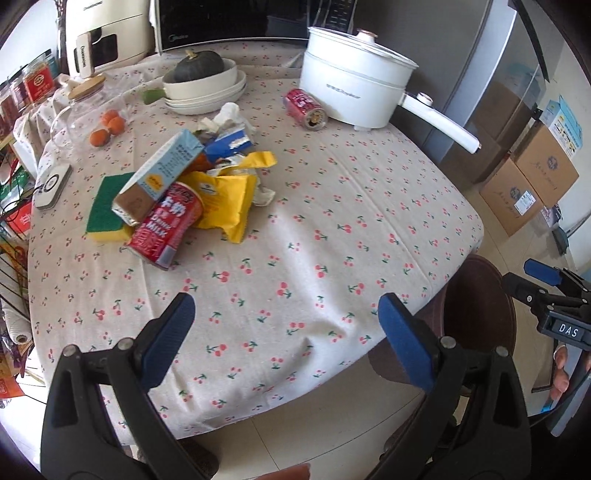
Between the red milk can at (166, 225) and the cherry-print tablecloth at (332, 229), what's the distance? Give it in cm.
About 17.7 cm, straight-line.
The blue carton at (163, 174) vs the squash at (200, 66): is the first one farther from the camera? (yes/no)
No
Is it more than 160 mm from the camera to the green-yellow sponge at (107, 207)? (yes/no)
Yes
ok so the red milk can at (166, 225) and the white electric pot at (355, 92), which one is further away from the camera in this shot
The white electric pot is more distant.
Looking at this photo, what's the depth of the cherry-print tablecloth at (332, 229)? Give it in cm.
25.6 cm, roughly.
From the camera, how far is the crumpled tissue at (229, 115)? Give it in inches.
It's about 11.5 in away.
